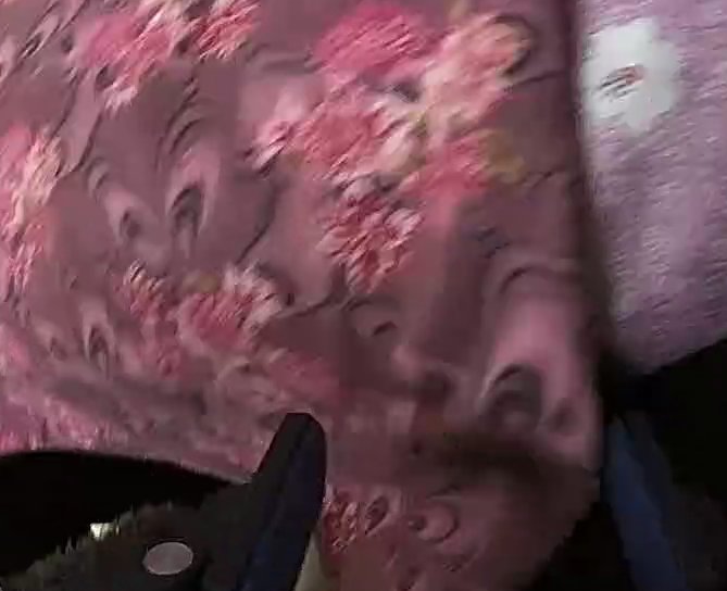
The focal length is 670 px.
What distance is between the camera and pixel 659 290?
4.81 inches

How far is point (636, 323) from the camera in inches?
4.97

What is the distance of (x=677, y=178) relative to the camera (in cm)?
11.5

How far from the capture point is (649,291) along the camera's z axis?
123 mm

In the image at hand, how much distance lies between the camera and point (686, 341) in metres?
0.124

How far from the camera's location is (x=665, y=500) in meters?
0.087

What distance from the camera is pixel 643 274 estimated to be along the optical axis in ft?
0.402

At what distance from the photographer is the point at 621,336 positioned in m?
0.128

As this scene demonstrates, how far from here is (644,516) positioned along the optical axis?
3.54 inches
